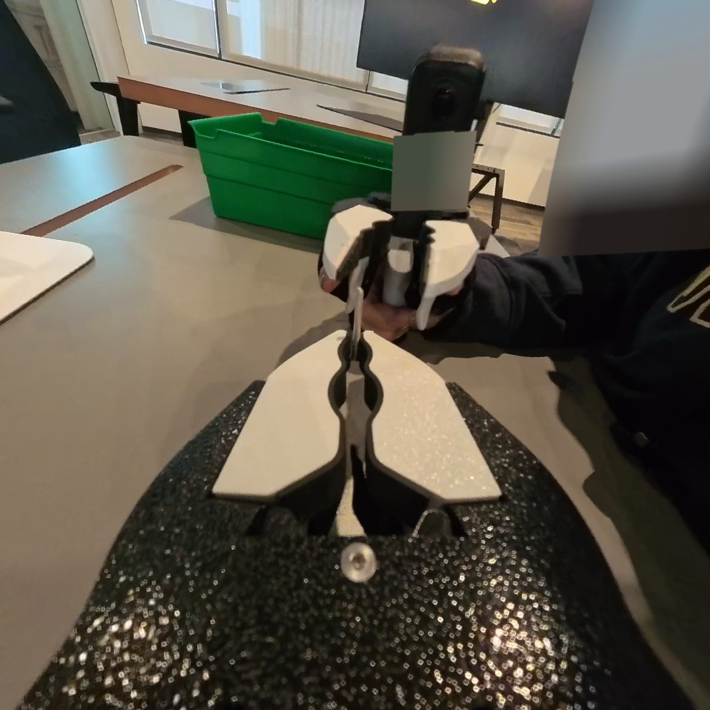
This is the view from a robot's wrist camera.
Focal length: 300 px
How far off is point column 527, row 207 from whoever took this picture?
1: 11.1 m 2: 7.8 m 3: 5.5 m 4: 3.9 m
4
Which is farther out, point column 526, row 105 or point column 530, row 183?
1: point column 530, row 183 2: point column 526, row 105
1
Compute the norm of the vector from point column 527, row 207 to point column 159, row 296.
1: 4.7 m 2: 9.5 m 3: 18.9 m
1
Less than 0.11 m from the camera: is that where point column 159, row 296 is?
1: No 2: Yes
1
How far off is point column 548, row 570 from point column 530, row 183?
1: 7.4 m 2: 11.8 m 3: 2.9 m 4: 4.6 m
4
Point column 331, row 373 is how far from the camera?
1: 0.1 m 2: 0.2 m
1
Has point column 561, row 51 got more than 1 m of space between it and the camera?
1: Yes 2: No
1
Distance of point column 331, row 373 relative to point column 561, row 51?
1: 2.0 m 2: 3.2 m
2
